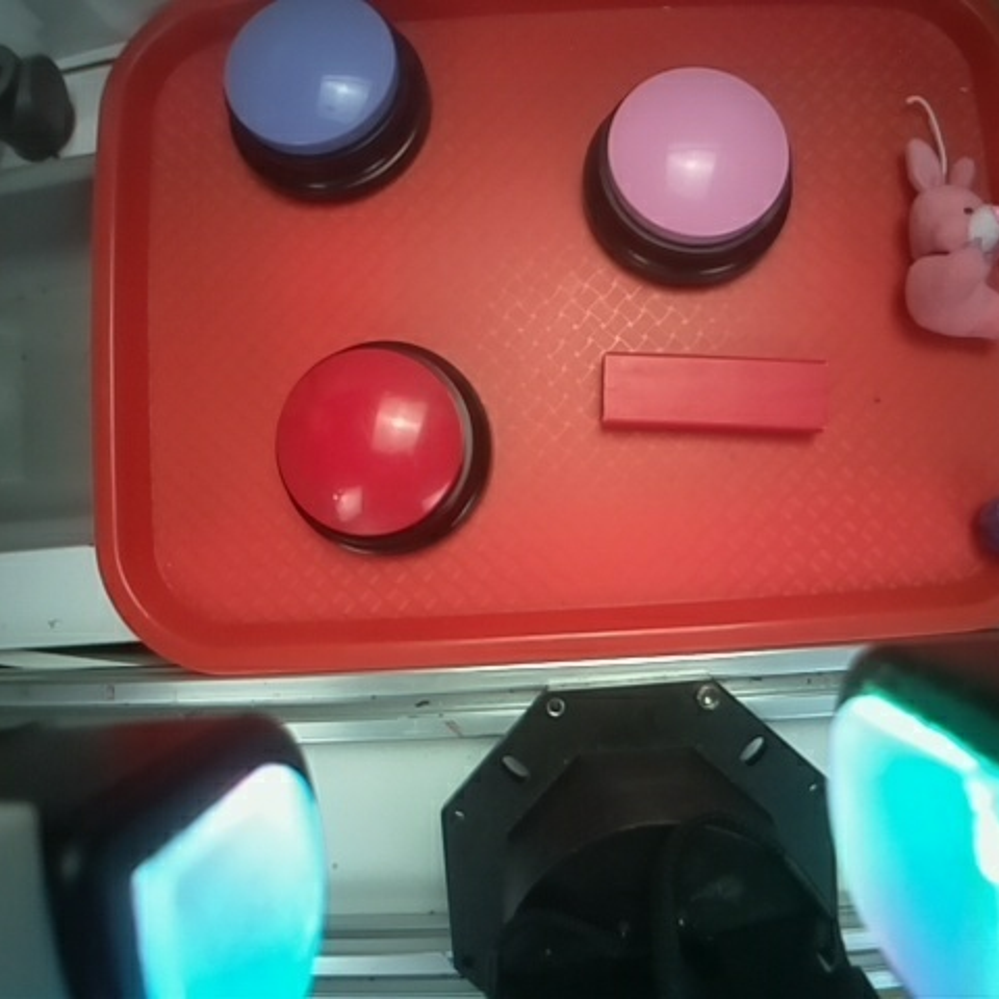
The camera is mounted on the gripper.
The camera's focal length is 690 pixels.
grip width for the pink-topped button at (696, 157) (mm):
78
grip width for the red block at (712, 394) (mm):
31
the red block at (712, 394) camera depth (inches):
11.0
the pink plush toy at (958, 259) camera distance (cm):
26.4
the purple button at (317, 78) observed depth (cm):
26.3
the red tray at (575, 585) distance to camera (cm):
28.6
